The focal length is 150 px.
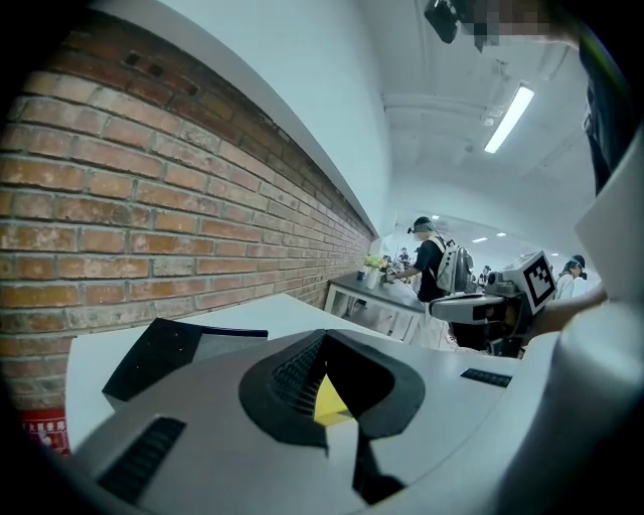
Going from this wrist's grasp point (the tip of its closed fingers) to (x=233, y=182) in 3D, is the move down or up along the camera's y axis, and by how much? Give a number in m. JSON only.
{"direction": "up", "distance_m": 0.282}

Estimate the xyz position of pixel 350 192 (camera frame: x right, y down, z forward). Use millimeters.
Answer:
(186, -427, 965)

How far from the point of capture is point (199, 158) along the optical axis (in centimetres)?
29.2

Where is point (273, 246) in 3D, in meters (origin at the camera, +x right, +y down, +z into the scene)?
(-0.212, -0.040, 0.630)

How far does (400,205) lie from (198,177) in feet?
10.130

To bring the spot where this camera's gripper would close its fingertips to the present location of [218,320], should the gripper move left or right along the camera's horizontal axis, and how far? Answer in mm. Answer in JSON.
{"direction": "left", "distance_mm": 331}

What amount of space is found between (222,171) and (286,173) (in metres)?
0.283

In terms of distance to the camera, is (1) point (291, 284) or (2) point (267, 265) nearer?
(2) point (267, 265)

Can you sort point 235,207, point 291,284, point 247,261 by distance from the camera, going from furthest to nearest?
point 291,284
point 247,261
point 235,207

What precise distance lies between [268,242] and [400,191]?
2.940 m

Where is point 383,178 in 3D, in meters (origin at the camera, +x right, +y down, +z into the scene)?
(0.825, -1.056, 1.850)

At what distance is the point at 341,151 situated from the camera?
680mm

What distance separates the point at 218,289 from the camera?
440 mm

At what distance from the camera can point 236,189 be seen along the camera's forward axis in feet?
1.383

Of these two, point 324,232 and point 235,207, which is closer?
point 235,207

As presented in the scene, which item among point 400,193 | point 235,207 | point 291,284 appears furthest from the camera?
point 400,193

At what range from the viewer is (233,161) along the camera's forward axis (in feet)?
1.249

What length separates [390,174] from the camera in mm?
2470

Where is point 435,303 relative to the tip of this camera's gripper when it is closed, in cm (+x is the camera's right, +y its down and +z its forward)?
(15.1, 1.3, 7.2)

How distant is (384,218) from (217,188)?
2.862 meters

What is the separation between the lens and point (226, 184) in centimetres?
38.7

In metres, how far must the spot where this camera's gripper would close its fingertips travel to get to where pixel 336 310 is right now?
1.795

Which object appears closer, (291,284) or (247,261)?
(247,261)

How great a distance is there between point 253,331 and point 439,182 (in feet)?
11.325

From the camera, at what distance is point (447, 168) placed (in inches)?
85.77

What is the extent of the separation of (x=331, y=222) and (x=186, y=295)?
0.942m

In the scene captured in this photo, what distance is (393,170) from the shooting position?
104.55 inches
